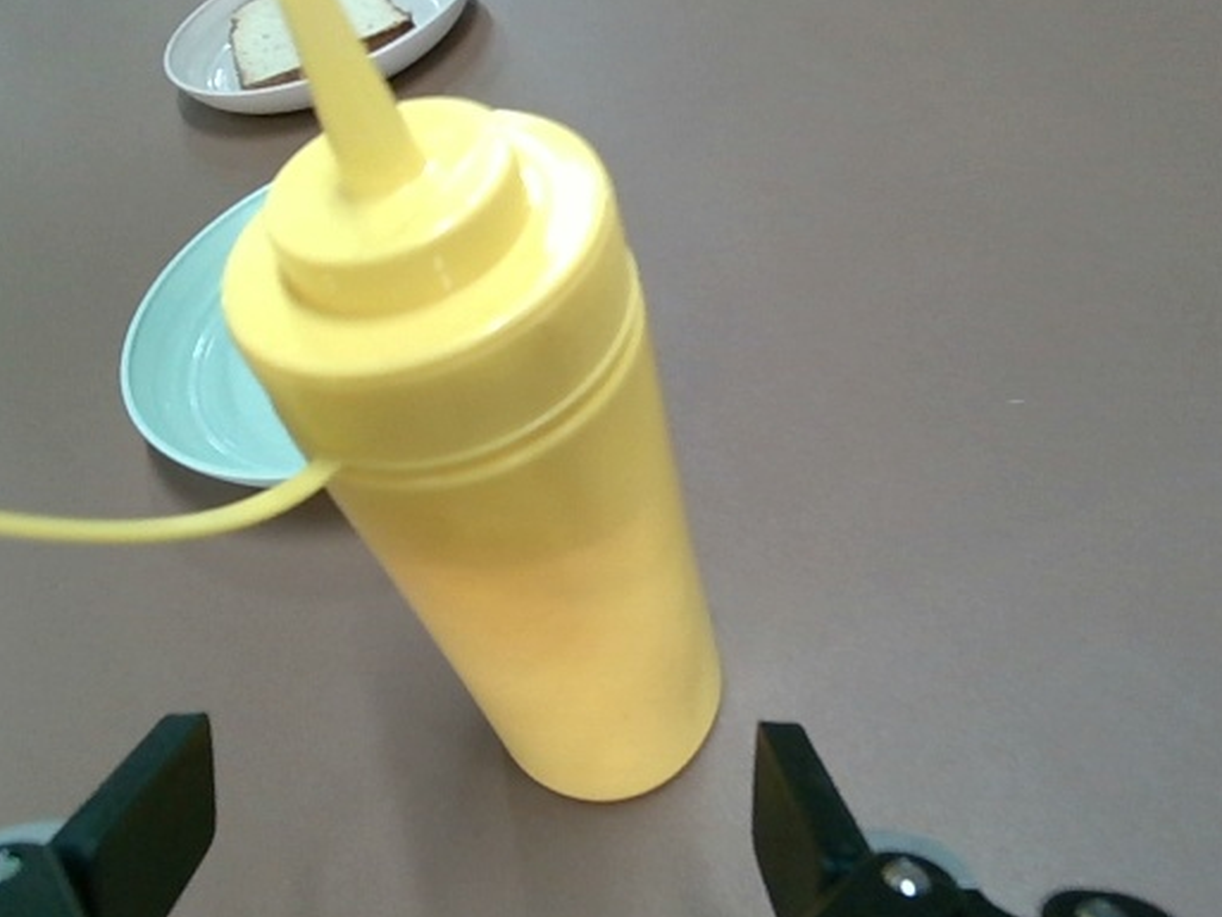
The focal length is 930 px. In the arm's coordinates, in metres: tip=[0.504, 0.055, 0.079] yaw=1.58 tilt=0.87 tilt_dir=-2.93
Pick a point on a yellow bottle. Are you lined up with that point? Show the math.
Yellow bottle: at (501, 477)
Where the gripper would land if lowered straight down: (592, 877)
Gap right in the picture ≈ 0.016 m (as if seen from straight overhead; perspective puts the point's pixel left of the landing spot)
Gap up in the picture ≈ 0.017 m
Picture right, in the arm's axes = (cos(yaw), sin(yaw)) = (cos(1.58), sin(1.58)) = (-0.009, 1.000)
Picture up, in the arm's axes = (-sin(yaw), cos(yaw)) = (-1.000, -0.009)
Move = gap right × picture right + gap up × picture up = 0.016 × (-0.009, 1.000) + 0.017 × (-1.000, -0.009) = (-0.017, 0.016) m
Target = tip + move = (0.504, 0.055) + (-0.017, 0.016) = (0.487, 0.071) m
Distance to move = √((-0.017)² + 0.016²) = 0.023 m
Lined up (within 0.02 m)? 0.023 ≥ 0.02, so no
